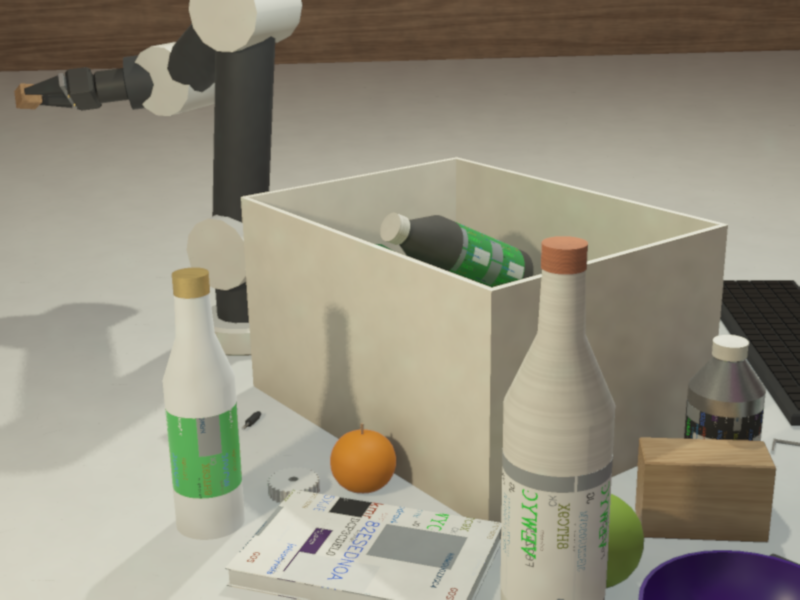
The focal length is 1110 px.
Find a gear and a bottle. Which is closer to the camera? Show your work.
Gear: at (291, 482), depth ~ 101.8 cm
Bottle: at (557, 447), depth ~ 73.2 cm
Comparison: 73.2 < 101.8
Closer: bottle
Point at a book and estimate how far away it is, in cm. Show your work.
Position in the image: (364, 552)
Edge pixels: (252, 537), (485, 575)
Size in the image = sqrt((485 - 252)**2 + (575 - 537)**2) = 236 px
Real size ~ 19.6 cm
Distance = focal length * real size / size in the image = 1110 * 19.6 / 236 = 92.2 cm
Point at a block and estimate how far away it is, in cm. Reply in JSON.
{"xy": [26, 99], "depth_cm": 140.9}
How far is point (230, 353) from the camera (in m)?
1.34
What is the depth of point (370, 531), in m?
0.93
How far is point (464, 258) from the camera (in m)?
1.14
